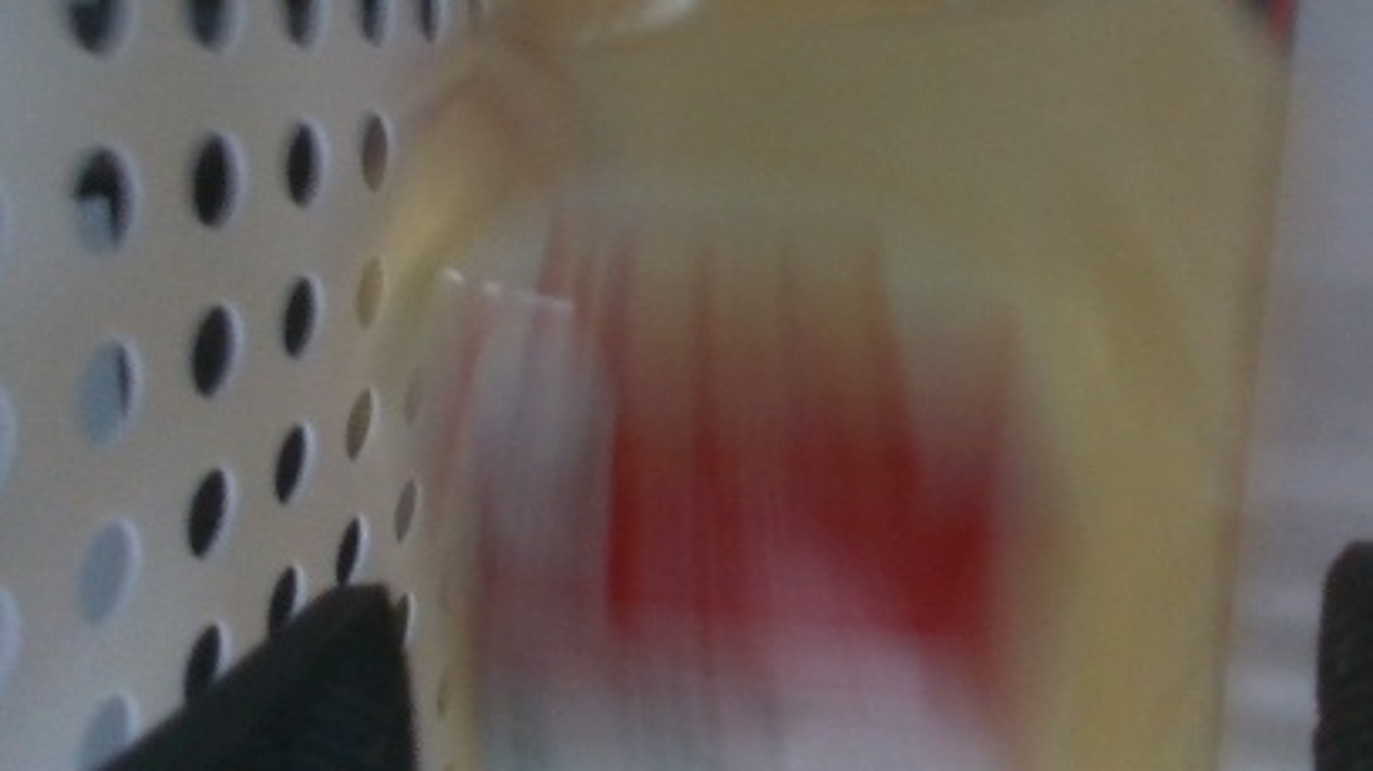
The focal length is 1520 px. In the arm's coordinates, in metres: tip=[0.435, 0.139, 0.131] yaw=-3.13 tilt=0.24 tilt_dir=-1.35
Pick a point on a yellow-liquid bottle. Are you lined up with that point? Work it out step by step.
Yellow-liquid bottle: at (863, 294)
Spot straight below the gripper: (899, 426)
Error right in the picture ≈ -0.005 m
Error up in the picture ≈ 0.018 m
Picture right, in the arm's axes = (cos(yaw), sin(yaw)) = (cos(-3.13), sin(-3.13)) = (-1.000, -0.012)
Picture up, in the arm's axes = (-sin(yaw), cos(yaw)) = (0.012, -1.000)
Move = error right × picture right + error up × picture up = -0.005 × (-1.000, -0.012) + 0.018 × (0.012, -1.000) = (0.005, -0.018) m
Goal = tip + move = (0.435, 0.139) + (0.005, -0.018) = (0.440, 0.121) m
Length of the move = √(0.005² + (-0.018)²) = 0.019 m
Lined up (within 0.02 m)? 0.019 < 0.02, so yes
